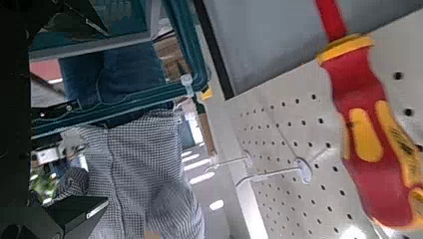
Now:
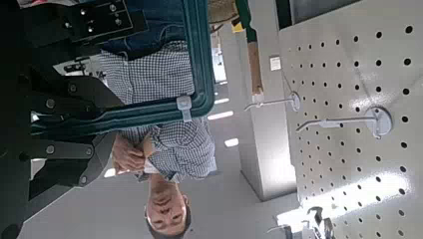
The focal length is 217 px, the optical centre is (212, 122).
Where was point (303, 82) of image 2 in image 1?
[249, 142]
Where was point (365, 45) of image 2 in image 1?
[278, 111]
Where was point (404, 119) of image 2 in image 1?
[316, 166]
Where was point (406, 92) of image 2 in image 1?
[310, 145]
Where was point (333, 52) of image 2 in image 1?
[262, 117]
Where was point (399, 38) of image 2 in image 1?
[294, 106]
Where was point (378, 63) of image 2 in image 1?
[289, 124]
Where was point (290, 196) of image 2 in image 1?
out of view
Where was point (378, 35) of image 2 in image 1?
[283, 104]
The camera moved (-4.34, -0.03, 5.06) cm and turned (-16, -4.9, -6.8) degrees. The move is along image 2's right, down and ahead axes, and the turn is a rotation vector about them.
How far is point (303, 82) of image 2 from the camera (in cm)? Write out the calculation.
Match in image 1: (249, 142)
Lens distortion: small
Corrected for the turn = (249, 142) rotated by (16, 4.9, 6.8) degrees = (270, 86)
Parallax in x = 270 - 303 = -33 px
Pixels from centre = 270 - 212 = 58 px
Depth = (focal length · move right - pixels from centre · move ahead) / parallax = (217 · (-4.34) - 58 · 5.06) / (-33) = (-941.78 - 293.48) / (-33) = -1235.26 / (-33) = 37.4 cm
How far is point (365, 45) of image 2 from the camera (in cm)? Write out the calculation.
Match in image 1: (278, 111)
Lens distortion: small
Corrected for the turn = (278, 111) rotated by (16, 4.9, 6.8) degrees = (308, 56)
Parallax in x = 308 - 365 = -57 px
Pixels from centre = 308 - 212 = 96 px
Depth = (focal length · move right - pixels from centre · move ahead) / parallax = (217 · (-4.34) - 96 · 5.06) / (-57) = (-941.78 - 485.76) / (-57) = -1427.54 / (-57) = 25.0 cm
